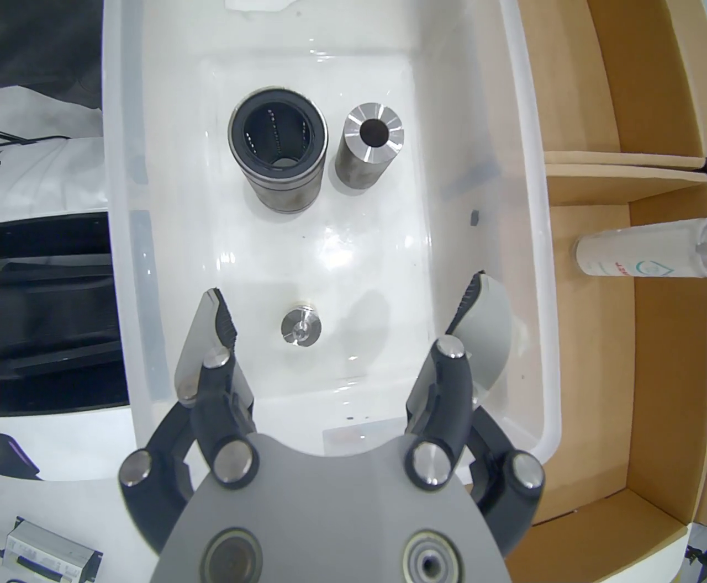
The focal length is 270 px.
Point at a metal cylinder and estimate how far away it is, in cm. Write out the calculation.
Location: (374, 134)
Opposite edges: (340, 139), (397, 153)
Apparent span = sqrt((397 - 340)^2 + (153 - 139)^2) = 59 px
True span ≈ 3.6 cm
Depth = focal length * true span / apparent span = 270 * 3.6 / 59 = 16.5 cm
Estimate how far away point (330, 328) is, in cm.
21.3
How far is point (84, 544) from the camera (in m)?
0.400
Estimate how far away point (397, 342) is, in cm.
22.0
